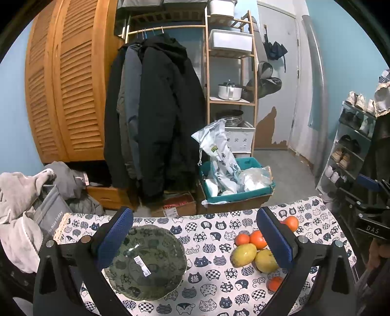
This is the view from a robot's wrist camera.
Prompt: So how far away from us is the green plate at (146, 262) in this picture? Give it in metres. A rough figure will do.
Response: 0.36 metres.

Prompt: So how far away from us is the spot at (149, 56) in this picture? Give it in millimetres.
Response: 487 millimetres.

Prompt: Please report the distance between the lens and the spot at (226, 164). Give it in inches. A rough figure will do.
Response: 26 inches.

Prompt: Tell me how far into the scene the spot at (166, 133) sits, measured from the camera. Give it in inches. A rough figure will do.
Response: 24 inches.

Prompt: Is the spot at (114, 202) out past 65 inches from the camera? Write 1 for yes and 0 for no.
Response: 0

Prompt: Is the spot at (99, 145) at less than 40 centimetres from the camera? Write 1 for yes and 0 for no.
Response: 0

